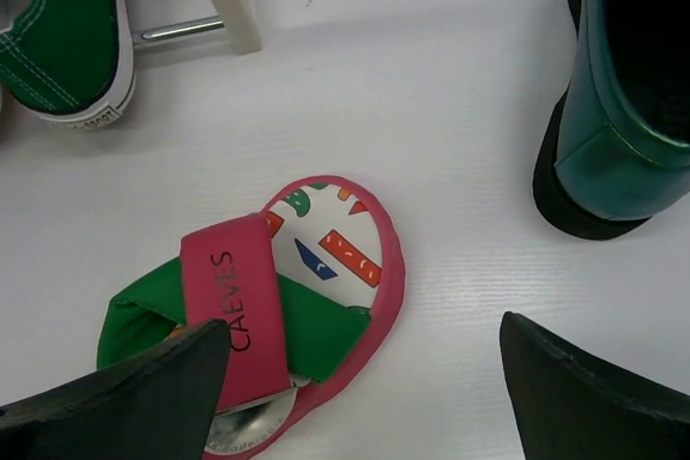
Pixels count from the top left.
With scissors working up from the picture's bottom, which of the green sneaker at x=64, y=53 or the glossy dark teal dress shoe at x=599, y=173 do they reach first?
the glossy dark teal dress shoe
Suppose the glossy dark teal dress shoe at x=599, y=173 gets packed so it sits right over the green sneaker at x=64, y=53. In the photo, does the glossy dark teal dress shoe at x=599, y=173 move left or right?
left
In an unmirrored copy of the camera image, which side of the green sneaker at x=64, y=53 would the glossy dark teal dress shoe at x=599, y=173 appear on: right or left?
right
